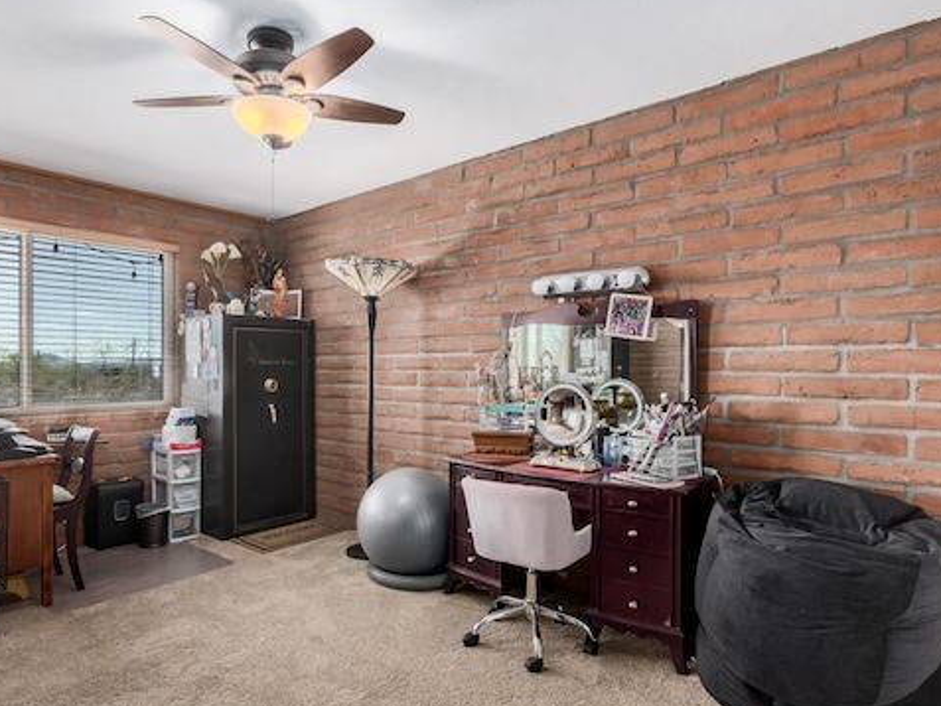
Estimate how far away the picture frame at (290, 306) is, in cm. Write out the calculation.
Edges: (250, 304), (303, 304)
Actual size: about 41.8 cm
Size in the image = 303 - 250 = 53 px
Focal length: about 610 px
Distance from the camera = focal length * actual size / size in the image = 610 * 41.8 / 53 = 481.1 cm
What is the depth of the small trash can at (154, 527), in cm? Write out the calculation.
Edges: (151, 501), (151, 548)
Actual size: about 31.4 cm
Size in the image = 548 - 501 = 47 px
Distance from the camera = focal length * actual size / size in the image = 610 * 31.4 / 47 = 407.5 cm
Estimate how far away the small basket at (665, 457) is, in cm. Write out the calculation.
Edges: (627, 456), (702, 456)
Actual size: about 32.2 cm
Size in the image = 702 - 627 = 75 px
Distance from the camera = focal length * actual size / size in the image = 610 * 32.2 / 75 = 261.9 cm
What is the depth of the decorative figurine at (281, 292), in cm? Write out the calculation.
Edges: (280, 268), (279, 317)
Actual size: about 38.2 cm
Size in the image = sqrt((280 - 279)^2 + (317 - 268)^2) = 49 px
Distance from the camera = focal length * actual size / size in the image = 610 * 38.2 / 49 = 475.6 cm
